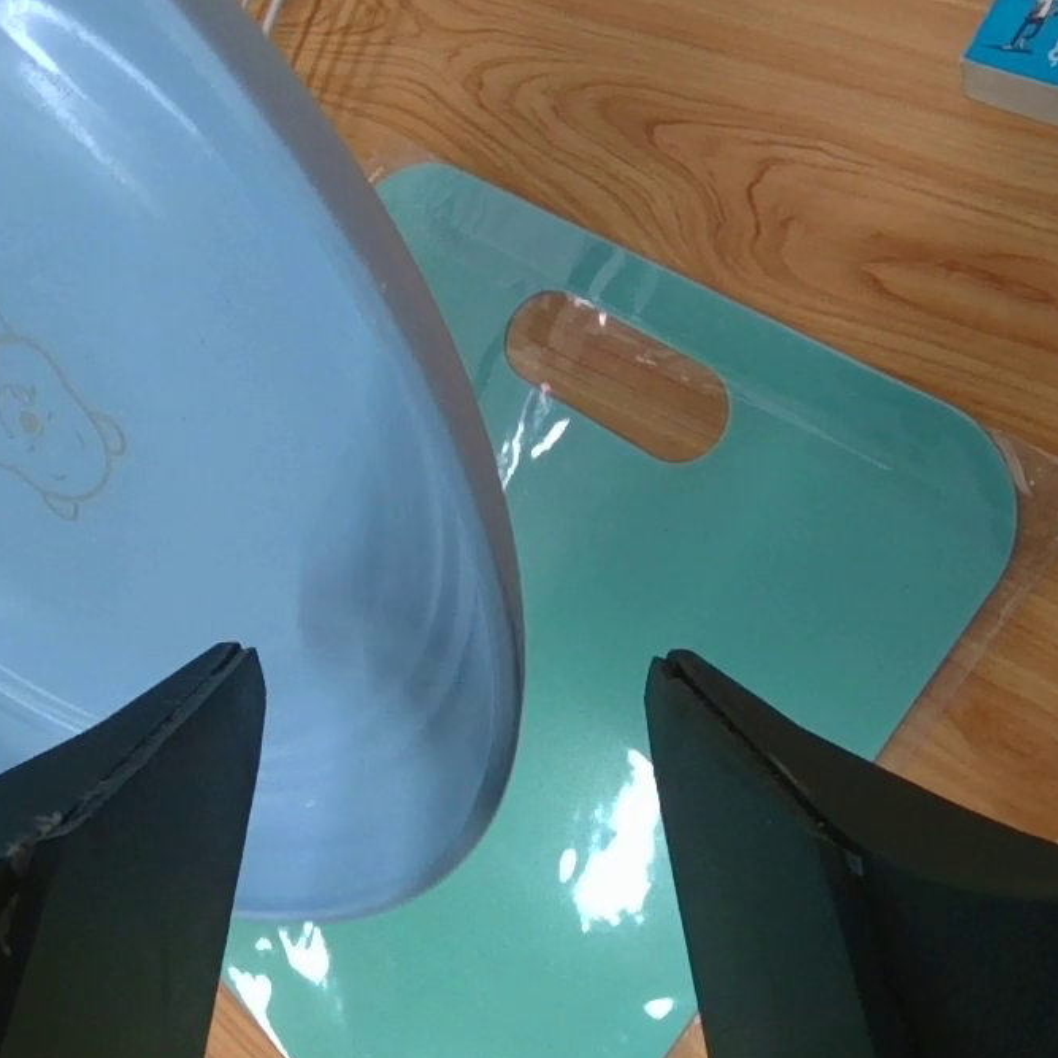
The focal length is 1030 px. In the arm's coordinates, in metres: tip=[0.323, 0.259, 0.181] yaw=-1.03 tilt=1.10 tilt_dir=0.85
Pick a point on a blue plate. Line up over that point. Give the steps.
Blue plate: at (38, 432)
Spot straight below the gripper: (757, 677)
Offset right in the picture ≈ -0.060 m
Offset up in the picture ≈ 0.038 m
Picture right, in the arm's axes = (cos(yaw), sin(yaw)) = (cos(-1.03), sin(-1.03)) = (0.515, -0.857)
Picture up, in the arm's axes = (-sin(yaw), cos(yaw)) = (0.857, 0.515)
Move = offset right * picture right + offset up * picture up = -0.060 * (0.515, -0.857) + 0.038 * (0.857, 0.515) = (0.002, 0.071) m
New position = tip + move = (0.323, 0.259) + (0.002, 0.071) = (0.325, 0.330) m
Distance to move = sqrt(0.002^2 + 0.071^2) = 0.071 m
Lined up before moving (within 0.02 m)? 0.071 >= 0.02, so no
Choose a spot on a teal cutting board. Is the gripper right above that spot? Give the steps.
Teal cutting board: at (800, 554)
Spot straight below the gripper: (757, 677)
Offset right in the picture ≈ 0.013 m
Offset up in the picture ≈ 0.034 m
Picture right, in the arm's axes = (cos(yaw), sin(yaw)) = (cos(-1.03), sin(-1.03)) = (0.515, -0.857)
Picture up, in the arm's axes = (-sin(yaw), cos(yaw)) = (0.857, 0.515)
Move = offset right * picture right + offset up * picture up = 0.013 * (0.515, -0.857) + 0.034 * (0.857, 0.515) = (0.036, 0.006) m
New position = tip + move = (0.323, 0.259) + (0.036, 0.006) = (0.359, 0.265) m
Distance to move = sqrt(0.036^2 + 0.006^2) = 0.036 m
Lined up (within 0.02 m)? 0.036 >= 0.02, so no
